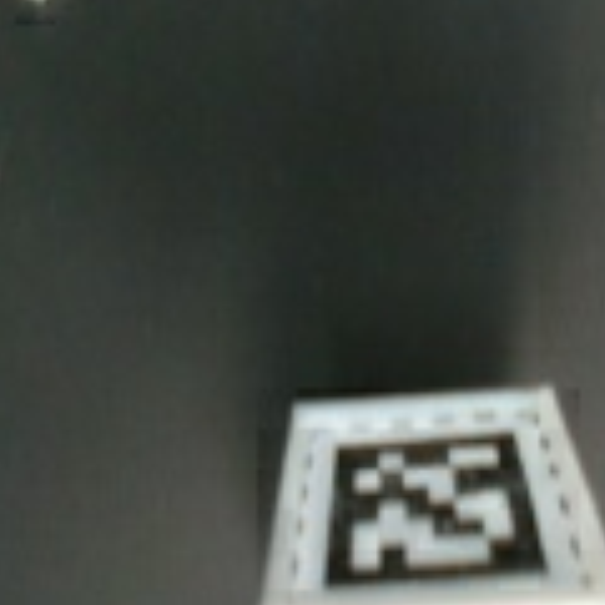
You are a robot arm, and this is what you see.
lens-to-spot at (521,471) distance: 74 mm.
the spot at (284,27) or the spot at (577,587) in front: The spot at (577,587).
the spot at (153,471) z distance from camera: 104 mm.
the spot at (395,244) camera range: 97 mm.
